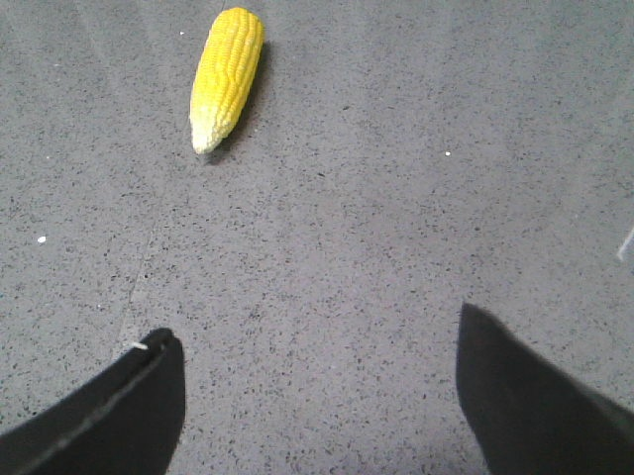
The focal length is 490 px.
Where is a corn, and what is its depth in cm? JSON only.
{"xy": [228, 64], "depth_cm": 42.3}
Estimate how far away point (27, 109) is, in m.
0.46
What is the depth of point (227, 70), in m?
0.42
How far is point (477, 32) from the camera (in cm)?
51.8
